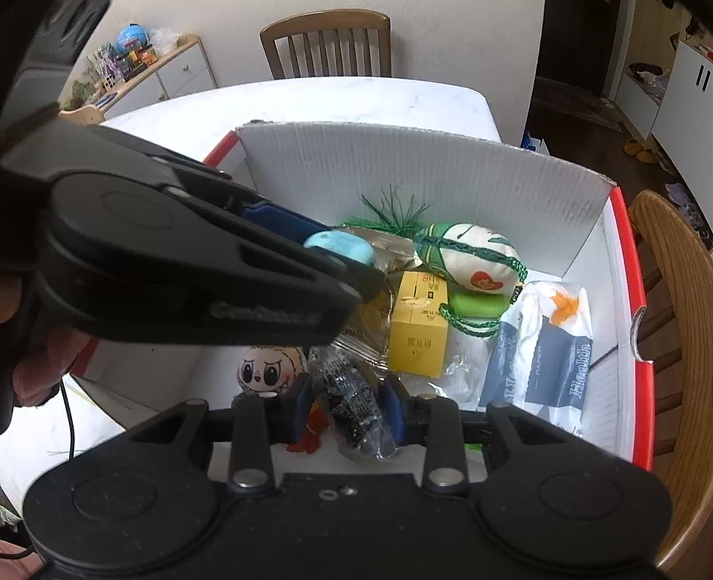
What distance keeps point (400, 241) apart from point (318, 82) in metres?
0.415

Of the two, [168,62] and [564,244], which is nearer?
[564,244]

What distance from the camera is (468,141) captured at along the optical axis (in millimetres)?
178

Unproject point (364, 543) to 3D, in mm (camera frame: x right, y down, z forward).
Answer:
(2, 37, 42)

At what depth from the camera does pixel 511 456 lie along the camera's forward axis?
6.0cm

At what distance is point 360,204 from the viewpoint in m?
0.254

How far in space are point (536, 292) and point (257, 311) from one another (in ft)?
0.519

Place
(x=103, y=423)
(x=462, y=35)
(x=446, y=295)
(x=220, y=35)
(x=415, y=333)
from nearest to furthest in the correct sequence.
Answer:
1. (x=415, y=333)
2. (x=446, y=295)
3. (x=103, y=423)
4. (x=462, y=35)
5. (x=220, y=35)

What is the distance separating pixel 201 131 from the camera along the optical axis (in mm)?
445

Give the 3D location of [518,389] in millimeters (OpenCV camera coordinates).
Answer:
(83, 42, 146)

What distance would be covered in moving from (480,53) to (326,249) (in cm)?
118.7

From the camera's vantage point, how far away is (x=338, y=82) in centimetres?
46.6

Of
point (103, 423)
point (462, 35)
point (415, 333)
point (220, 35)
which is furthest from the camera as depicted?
point (220, 35)

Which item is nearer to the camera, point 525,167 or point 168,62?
point 525,167

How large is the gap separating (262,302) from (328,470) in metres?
0.161

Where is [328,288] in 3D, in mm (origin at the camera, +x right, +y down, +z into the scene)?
(-6, -4, 88)

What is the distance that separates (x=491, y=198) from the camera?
20.7 cm

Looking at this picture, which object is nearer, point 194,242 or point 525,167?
point 194,242

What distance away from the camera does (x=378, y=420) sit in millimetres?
124

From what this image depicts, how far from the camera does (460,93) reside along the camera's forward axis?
412 millimetres

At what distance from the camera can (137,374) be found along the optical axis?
0.180 m

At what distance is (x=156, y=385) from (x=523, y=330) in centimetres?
23.4

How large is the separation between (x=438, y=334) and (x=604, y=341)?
9.9cm
